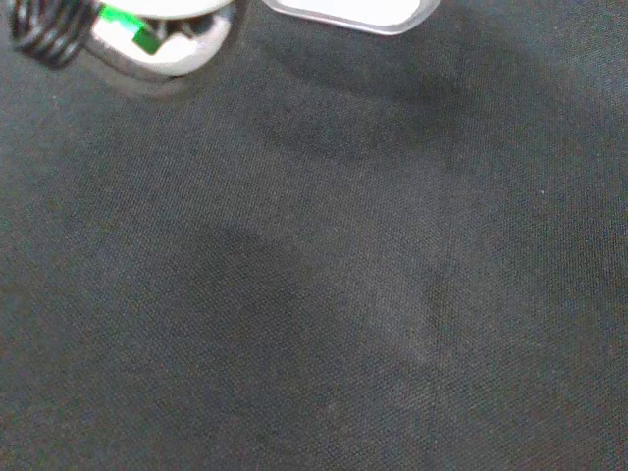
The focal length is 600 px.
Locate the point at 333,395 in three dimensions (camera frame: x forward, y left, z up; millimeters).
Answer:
(132, -4, -35)

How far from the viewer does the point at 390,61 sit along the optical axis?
6.99 inches

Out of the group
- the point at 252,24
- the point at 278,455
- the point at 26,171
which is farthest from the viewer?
the point at 252,24

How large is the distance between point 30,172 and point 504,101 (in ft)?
0.426

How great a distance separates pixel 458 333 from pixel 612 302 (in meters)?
0.041

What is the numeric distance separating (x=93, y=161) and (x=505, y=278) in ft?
0.352

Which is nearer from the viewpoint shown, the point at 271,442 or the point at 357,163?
the point at 271,442

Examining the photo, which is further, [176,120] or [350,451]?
[176,120]

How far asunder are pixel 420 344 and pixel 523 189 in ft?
0.178

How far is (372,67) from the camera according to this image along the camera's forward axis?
0.577 ft

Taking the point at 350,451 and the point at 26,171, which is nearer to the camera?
the point at 350,451

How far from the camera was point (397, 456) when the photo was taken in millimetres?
128

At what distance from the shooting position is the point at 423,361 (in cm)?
13.8

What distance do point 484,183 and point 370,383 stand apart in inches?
2.51

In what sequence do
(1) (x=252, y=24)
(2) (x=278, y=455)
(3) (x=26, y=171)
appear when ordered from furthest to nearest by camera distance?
1. (1) (x=252, y=24)
2. (3) (x=26, y=171)
3. (2) (x=278, y=455)

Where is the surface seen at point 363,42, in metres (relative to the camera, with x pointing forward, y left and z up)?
(0.179, -0.014, 0.058)

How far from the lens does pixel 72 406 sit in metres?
0.126

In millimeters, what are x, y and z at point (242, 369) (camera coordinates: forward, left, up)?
(133, 16, -29)

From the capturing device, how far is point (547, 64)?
184mm

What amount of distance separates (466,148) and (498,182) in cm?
1.3

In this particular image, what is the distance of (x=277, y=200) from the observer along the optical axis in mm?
153

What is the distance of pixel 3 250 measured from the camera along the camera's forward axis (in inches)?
5.47

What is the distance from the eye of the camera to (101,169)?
15.1 cm
